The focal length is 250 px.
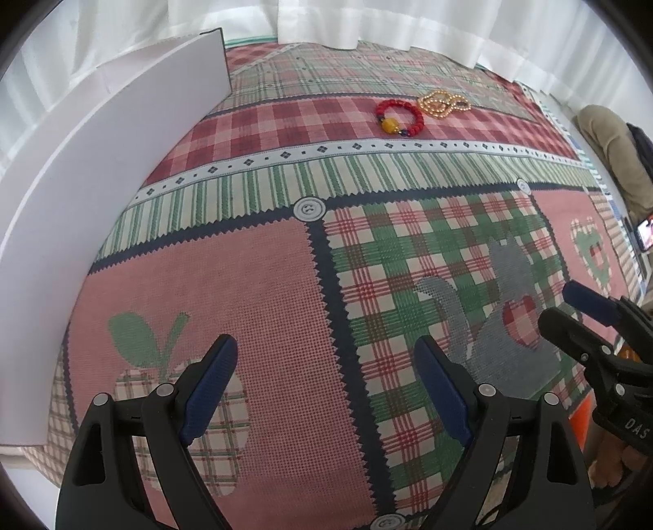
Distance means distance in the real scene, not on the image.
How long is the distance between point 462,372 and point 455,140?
252 mm

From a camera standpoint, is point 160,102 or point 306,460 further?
point 160,102

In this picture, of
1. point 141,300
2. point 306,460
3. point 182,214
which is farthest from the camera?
point 182,214

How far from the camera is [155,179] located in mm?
188

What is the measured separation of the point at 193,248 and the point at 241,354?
83 mm

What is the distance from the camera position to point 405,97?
25.5cm

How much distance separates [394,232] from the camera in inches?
6.83

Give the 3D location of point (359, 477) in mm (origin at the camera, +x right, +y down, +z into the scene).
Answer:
(21, 122, 108)

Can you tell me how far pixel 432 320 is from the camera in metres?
0.150

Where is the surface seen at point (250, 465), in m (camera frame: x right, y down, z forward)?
(-0.043, 0.115, 0.109)

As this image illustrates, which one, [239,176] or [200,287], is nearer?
[200,287]

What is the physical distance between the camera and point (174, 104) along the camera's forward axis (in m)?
0.173

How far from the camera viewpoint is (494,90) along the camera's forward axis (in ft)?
1.048

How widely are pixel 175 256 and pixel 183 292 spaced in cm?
3.0

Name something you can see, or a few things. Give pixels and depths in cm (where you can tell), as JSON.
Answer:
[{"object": "patchwork cloth", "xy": [265, 310], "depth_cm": 14.9}, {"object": "gold bead necklace", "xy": [443, 104]}, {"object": "red bead bracelet", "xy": [399, 117]}, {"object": "white board", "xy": [102, 196]}, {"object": "lit phone screen", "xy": [647, 239]}]

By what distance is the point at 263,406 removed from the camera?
0.127 meters

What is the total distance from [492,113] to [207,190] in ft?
1.357

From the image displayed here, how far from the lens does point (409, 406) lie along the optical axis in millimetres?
128
